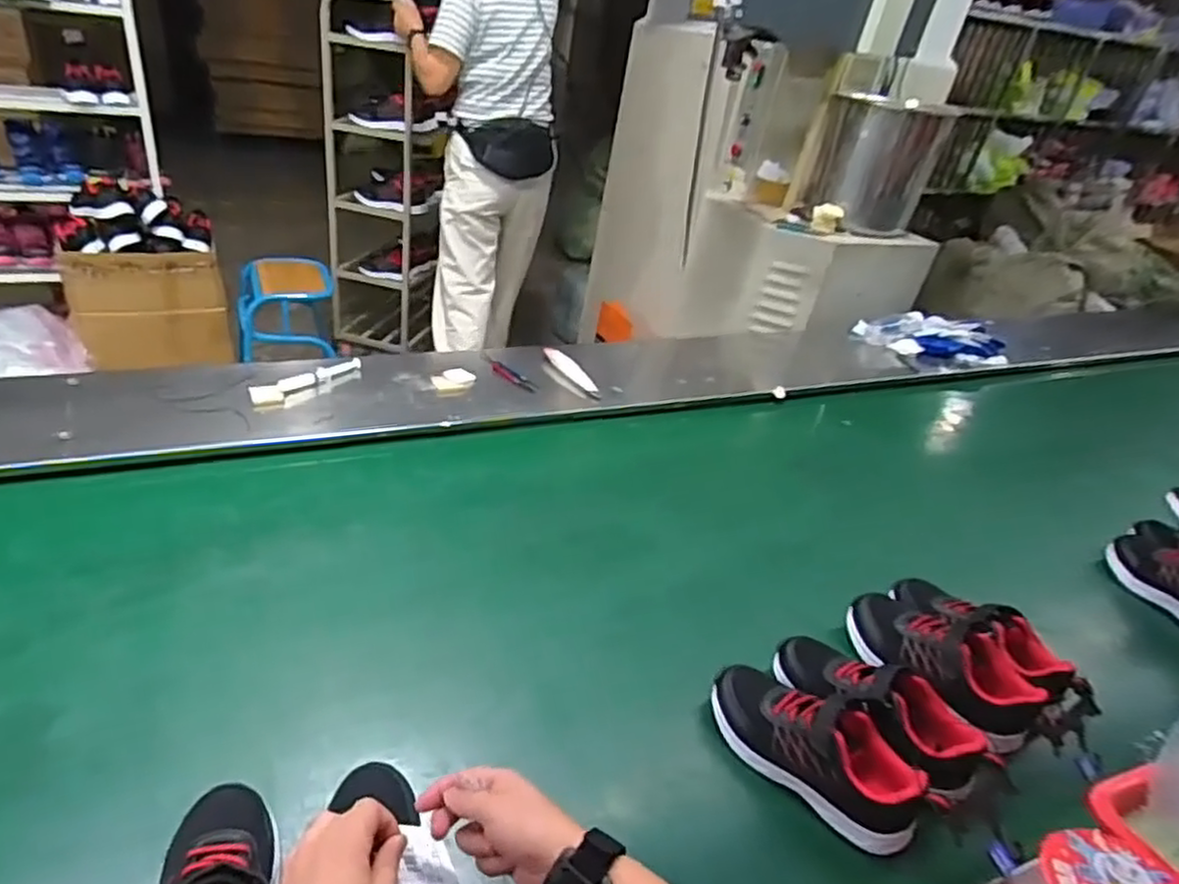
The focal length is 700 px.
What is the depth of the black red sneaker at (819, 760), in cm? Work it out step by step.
Edge pixels: (718, 673), (917, 823)
True size across the view ≈ 21.8 cm
Size in pixels = √((917 − 718)² + (823 − 673)²) = 249 px
Distance from the camera = focal length × true size / size in pixels = 700 × 21.8 / 249 = 61.3 cm
